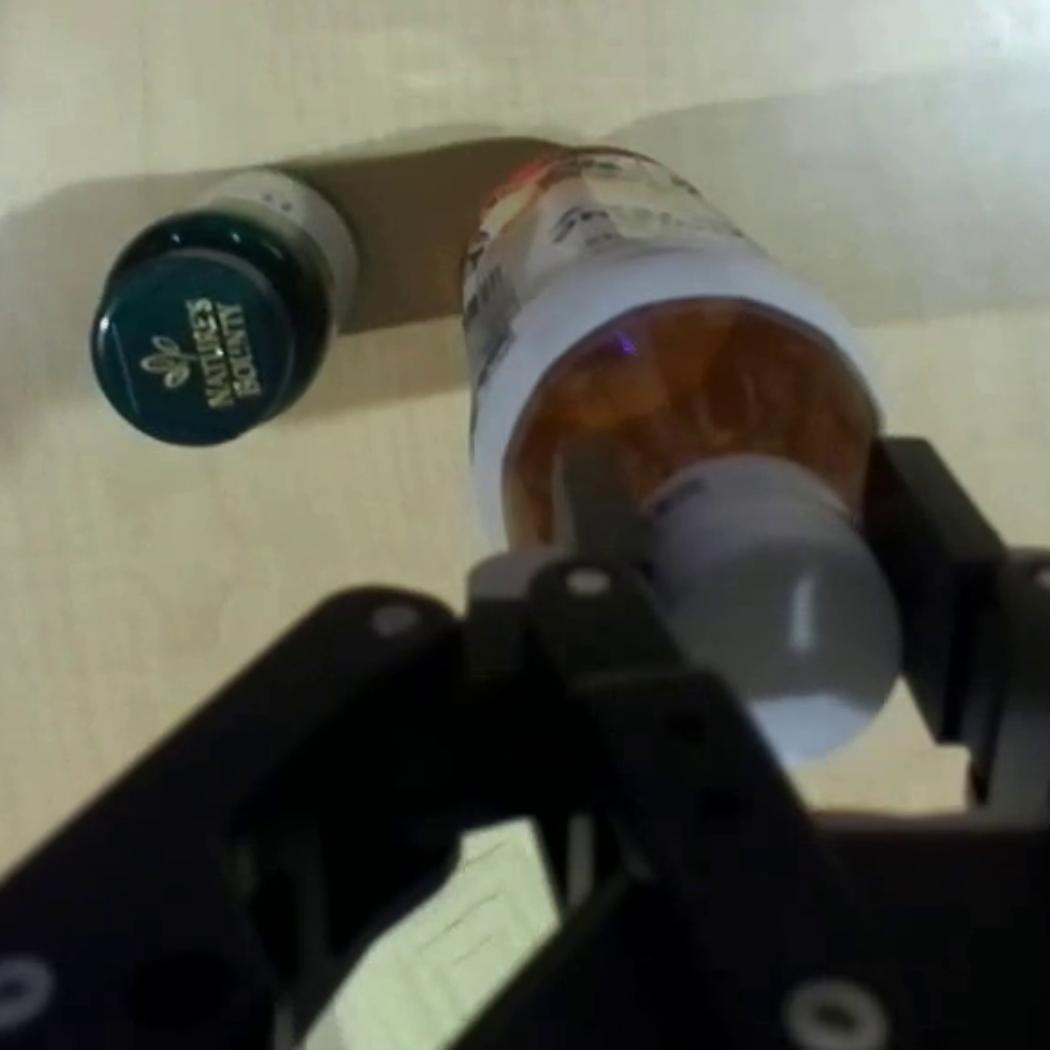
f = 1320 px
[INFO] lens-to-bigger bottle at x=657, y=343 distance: 0.192 metres
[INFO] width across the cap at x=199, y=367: 0.041 metres
